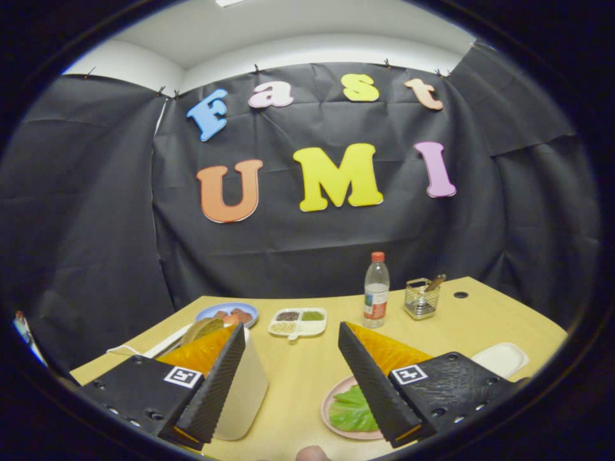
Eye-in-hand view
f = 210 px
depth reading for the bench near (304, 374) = 311 mm
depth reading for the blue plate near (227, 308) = 626 mm
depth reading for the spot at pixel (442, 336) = 350 mm
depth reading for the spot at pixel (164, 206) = 782 mm
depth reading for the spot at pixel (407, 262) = 840 mm
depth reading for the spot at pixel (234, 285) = 852 mm
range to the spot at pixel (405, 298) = 540 mm
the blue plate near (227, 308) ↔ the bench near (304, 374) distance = 416 mm
